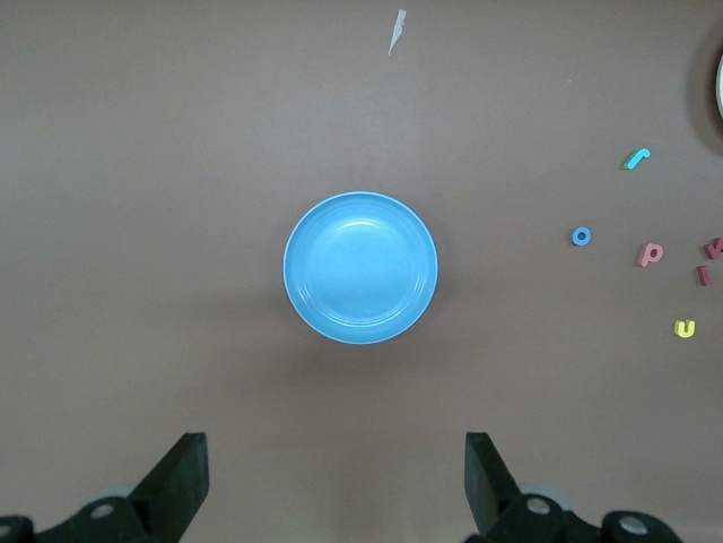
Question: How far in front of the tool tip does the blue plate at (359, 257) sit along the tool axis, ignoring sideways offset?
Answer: 16.4 inches in the pointing direction.

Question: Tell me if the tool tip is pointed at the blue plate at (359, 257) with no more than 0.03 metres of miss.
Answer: no

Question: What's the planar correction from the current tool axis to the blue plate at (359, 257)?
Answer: The gripper should go 0.1 inches right and 2.0 inches up.

